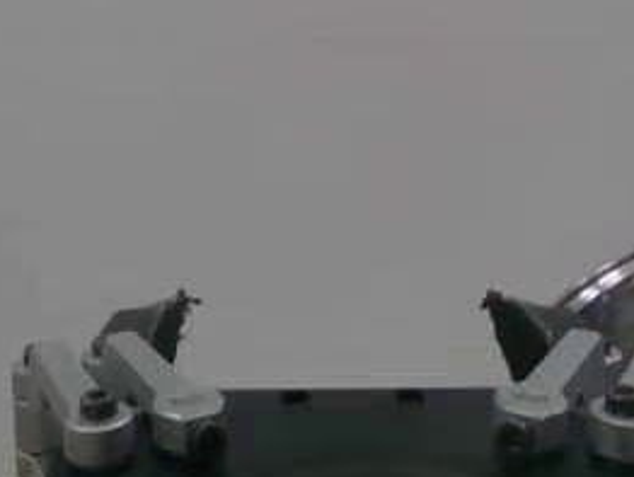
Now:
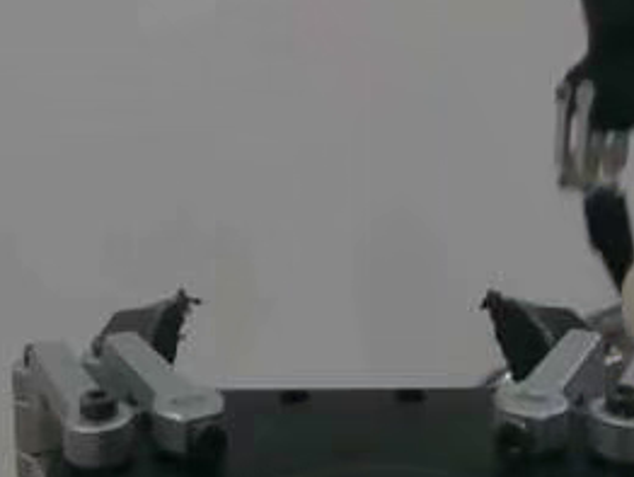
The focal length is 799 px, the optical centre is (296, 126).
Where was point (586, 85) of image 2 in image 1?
moved
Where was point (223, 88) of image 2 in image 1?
[280, 34]
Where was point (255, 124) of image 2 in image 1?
[312, 68]
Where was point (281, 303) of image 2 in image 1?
[346, 241]
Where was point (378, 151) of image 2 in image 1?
[434, 89]
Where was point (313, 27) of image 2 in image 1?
out of view
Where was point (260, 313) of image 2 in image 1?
[326, 251]
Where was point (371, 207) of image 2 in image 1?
[429, 144]
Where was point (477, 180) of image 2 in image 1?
[534, 114]
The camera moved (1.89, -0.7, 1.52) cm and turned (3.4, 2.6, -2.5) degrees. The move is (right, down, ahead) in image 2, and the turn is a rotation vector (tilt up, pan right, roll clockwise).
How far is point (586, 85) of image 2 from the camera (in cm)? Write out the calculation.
Same point in image 1: it moved, so can't triangulate
Depth by eye ~ 37.3 cm
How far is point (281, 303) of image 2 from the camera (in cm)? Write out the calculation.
Same point in image 1: (346, 241)
Lens distortion: small
Corrected for the turn = (346, 241) rotated by (-3.4, -2.6, 2.5) degrees = (304, 291)
Parallax in x = 304 - 281 = 23 px
Pixels from centre = 304 - 296 = 8 px
Depth = (focal length * move right - pixels from centre * move ahead) / parallax = (799 * 1.89 - 8 * 1.52) / 23 = (1510.11 - 12.16) / 23 = 1497.95 / 23 = 65.1 cm
